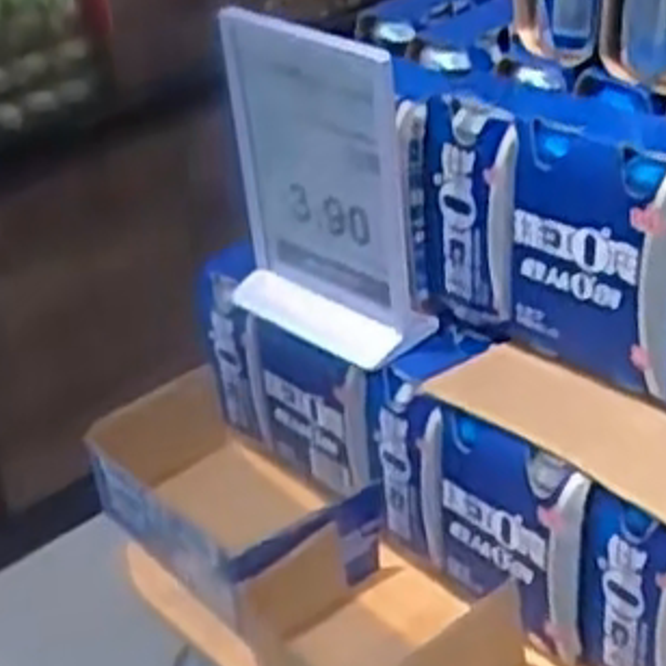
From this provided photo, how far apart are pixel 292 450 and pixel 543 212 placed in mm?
308

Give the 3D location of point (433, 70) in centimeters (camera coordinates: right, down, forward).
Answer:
(7.0, -18.2, 92.4)

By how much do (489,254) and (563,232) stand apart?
6.9 cm

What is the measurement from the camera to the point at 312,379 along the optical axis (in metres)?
0.97

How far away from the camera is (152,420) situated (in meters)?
1.04

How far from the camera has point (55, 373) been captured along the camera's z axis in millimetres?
1868

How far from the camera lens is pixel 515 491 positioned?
84.3cm

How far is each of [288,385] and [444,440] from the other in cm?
16.2

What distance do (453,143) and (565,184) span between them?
84 millimetres

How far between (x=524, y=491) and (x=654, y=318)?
13.5cm

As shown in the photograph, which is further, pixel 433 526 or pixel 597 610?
pixel 433 526

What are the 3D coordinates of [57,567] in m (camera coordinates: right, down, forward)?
(-0.388, 0.330, 1.841)

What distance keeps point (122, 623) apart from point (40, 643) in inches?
6.98

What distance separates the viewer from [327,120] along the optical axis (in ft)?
2.85

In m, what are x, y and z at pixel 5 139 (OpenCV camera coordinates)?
(-0.469, -0.277, 1.890)

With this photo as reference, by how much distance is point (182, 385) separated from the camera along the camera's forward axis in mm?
1037

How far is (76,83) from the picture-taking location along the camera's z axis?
1937 mm

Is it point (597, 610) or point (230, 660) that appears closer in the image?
point (597, 610)

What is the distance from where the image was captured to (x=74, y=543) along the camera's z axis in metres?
1.83

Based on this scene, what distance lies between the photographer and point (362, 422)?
946mm
